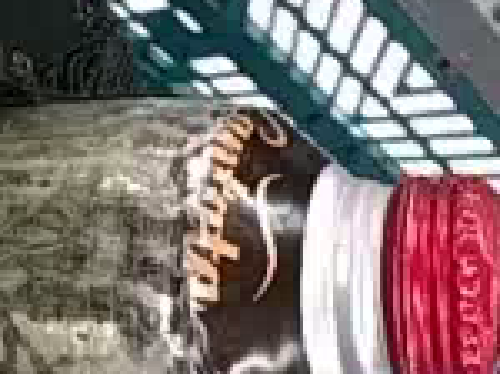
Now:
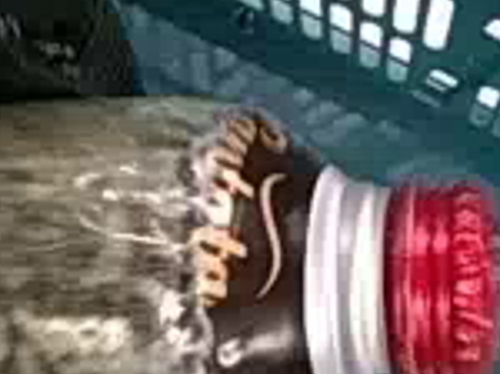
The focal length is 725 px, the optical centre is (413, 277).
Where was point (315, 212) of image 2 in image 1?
moved
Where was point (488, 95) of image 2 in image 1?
hidden
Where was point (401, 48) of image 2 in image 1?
hidden
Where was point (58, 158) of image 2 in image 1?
moved
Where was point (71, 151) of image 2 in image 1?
moved
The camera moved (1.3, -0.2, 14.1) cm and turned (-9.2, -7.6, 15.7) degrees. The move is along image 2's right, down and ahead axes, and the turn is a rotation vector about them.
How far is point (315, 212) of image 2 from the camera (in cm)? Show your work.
Match in image 1: it moved, so can't triangulate
Depth by eye ~ 13.5 cm
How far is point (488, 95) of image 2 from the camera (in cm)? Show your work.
Match in image 1: hidden, so can't triangulate
Depth by eye ~ 31.0 cm
